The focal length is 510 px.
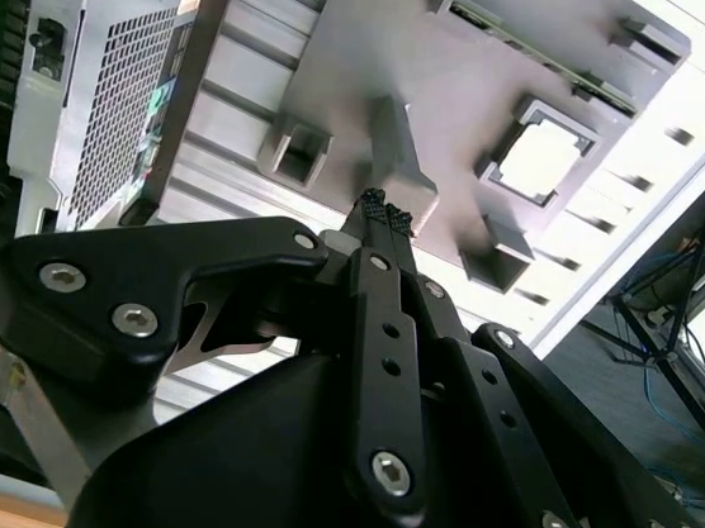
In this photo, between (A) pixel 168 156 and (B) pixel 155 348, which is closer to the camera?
(B) pixel 155 348

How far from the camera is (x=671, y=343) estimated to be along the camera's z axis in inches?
42.92

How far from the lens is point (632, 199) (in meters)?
0.380

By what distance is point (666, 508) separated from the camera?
85 millimetres

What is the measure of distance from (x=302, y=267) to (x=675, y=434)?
6.705 feet

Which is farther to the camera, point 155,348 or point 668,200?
point 668,200

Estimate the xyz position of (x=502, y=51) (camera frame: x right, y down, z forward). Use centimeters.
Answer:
(9.5, -13.5, 32.0)

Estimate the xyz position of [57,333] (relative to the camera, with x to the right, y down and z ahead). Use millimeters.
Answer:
(-40, 9, 67)

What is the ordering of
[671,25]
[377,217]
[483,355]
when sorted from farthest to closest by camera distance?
[671,25]
[377,217]
[483,355]

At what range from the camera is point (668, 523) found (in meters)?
0.082

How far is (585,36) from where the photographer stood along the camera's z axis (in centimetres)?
31.4

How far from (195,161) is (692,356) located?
1.225m

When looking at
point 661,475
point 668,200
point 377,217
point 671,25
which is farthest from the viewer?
point 661,475

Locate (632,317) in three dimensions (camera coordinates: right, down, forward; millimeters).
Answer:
(670, 128, 1219)

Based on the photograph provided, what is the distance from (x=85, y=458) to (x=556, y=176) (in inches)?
13.52

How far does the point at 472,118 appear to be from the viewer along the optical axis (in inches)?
13.49

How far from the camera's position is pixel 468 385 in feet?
0.297

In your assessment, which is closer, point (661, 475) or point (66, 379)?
point (66, 379)

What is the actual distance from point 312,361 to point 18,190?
0.345m

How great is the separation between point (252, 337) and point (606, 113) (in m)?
0.298

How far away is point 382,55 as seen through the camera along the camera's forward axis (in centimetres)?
32.3

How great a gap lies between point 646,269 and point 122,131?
1400 millimetres

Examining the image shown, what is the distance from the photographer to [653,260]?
1.352 meters
